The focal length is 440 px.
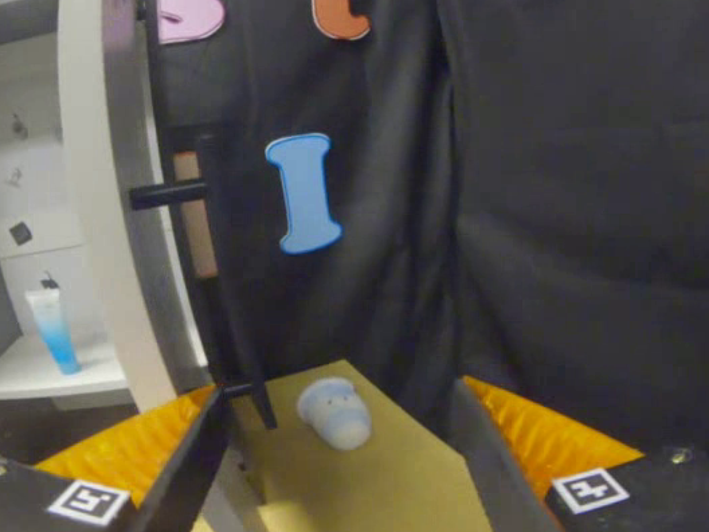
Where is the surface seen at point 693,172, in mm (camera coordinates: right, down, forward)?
(604, -166, 592)

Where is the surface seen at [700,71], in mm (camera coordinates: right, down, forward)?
(608, -357, 508)

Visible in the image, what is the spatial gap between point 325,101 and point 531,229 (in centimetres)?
58.6

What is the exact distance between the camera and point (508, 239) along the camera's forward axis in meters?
1.025

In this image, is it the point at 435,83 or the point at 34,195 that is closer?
the point at 34,195

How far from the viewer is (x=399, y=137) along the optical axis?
102.9 centimetres

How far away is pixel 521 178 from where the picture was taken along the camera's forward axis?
95.0cm

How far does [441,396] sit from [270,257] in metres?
0.767

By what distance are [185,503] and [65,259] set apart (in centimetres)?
67.4

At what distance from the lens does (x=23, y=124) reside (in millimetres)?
540

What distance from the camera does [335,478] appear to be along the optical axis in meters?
0.627

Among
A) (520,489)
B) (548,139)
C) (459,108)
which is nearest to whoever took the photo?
(520,489)

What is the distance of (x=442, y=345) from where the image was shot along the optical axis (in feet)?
4.156

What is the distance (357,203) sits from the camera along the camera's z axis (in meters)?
1.048

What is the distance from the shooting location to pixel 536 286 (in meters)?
0.978

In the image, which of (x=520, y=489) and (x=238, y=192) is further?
(x=238, y=192)

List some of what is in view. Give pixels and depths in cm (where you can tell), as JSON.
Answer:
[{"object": "cabinet door", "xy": [112, 122]}, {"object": "blue-and-white bottle", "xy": [54, 331], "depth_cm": 44.1}, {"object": "tan bench", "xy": [355, 524], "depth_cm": 51.7}]

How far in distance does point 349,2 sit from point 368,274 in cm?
79.6
